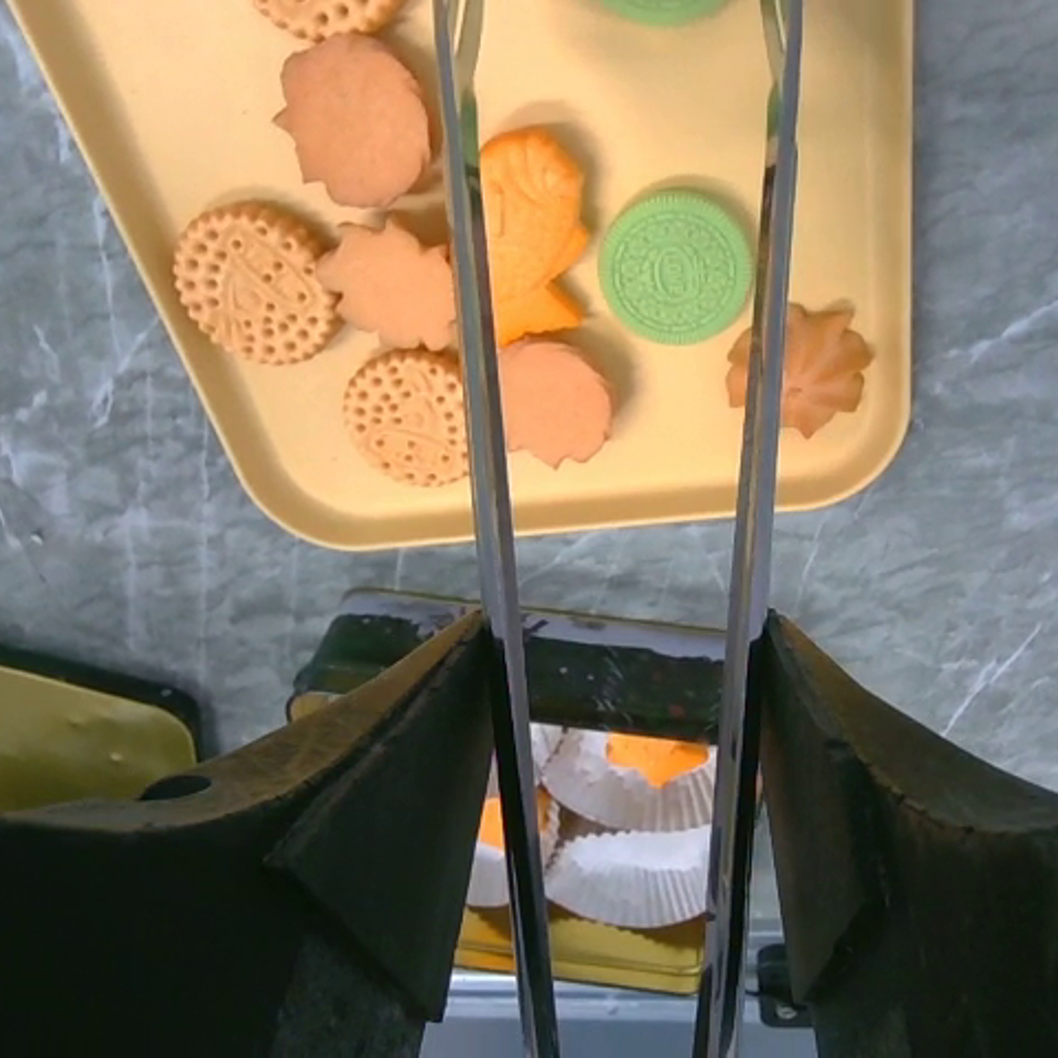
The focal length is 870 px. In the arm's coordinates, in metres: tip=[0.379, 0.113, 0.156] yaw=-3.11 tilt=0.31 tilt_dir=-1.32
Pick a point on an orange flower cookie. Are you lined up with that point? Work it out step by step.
Orange flower cookie: at (358, 122)
Going straight down, the gripper lands at: (673, 345)
Gap right in the image ≈ -0.080 m
Gap up in the image ≈ 0.064 m
Image right, in the arm's axes = (cos(yaw), sin(yaw)) = (cos(-3.11), sin(-3.11)) = (-1.000, -0.032)
Image up, in the arm's axes = (-sin(yaw), cos(yaw)) = (0.032, -1.000)
Move = gap right * image right + gap up * image up = -0.080 * (-1.000, -0.032) + 0.064 * (0.032, -1.000) = (0.082, -0.061) m
New position = tip + move = (0.379, 0.113) + (0.082, -0.061) = (0.461, 0.052) m
Length of the move = sqrt(0.082^2 + (-0.061)^2) = 0.102 m
Lined up (within 0.02 m)? 0.102 >= 0.02, so no
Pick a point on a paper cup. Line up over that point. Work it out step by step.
Paper cup: at (602, 792)
Going straight down, the gripper lands at: (673, 345)
Gap right in the image ≈ -0.028 m
Gap up in the image ≈ -0.199 m
Image right, in the arm's axes = (cos(yaw), sin(yaw)) = (cos(-3.11), sin(-3.11)) = (-1.000, -0.032)
Image up, in the arm's axes = (-sin(yaw), cos(yaw)) = (0.032, -1.000)
Move = gap right * image right + gap up * image up = -0.028 * (-1.000, -0.032) + (-0.199) * (0.032, -1.000) = (0.022, 0.200) m
New position = tip + move = (0.379, 0.113) + (0.022, 0.200) = (0.401, 0.313) m
Length of the move = sqrt(0.022^2 + 0.200^2) = 0.201 m
Already lined up (within 0.02 m)? 0.201 >= 0.02, so no
